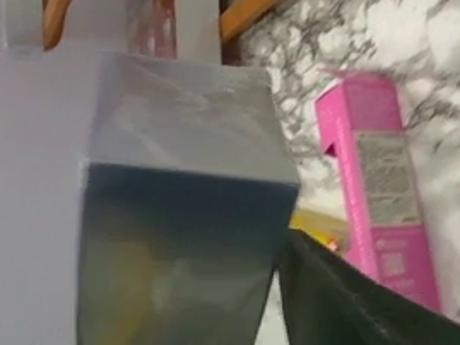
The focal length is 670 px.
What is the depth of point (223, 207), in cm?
12.0
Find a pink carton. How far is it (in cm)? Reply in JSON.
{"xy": [363, 134], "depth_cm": 37.1}
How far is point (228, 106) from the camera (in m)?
0.136
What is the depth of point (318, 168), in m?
0.474
